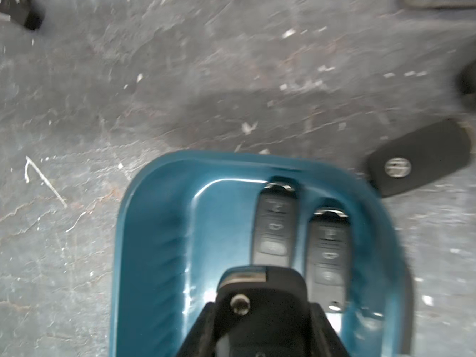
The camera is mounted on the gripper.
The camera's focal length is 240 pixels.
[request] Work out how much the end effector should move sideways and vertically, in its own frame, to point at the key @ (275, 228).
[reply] It's 0.006 metres right and 0.022 metres down in the gripper's frame.
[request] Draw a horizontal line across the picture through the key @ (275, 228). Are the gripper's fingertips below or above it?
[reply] In the picture, the gripper's fingertips are below the key @ (275, 228).
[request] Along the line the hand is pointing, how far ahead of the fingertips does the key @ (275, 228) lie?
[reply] Approximately 0.078 metres.
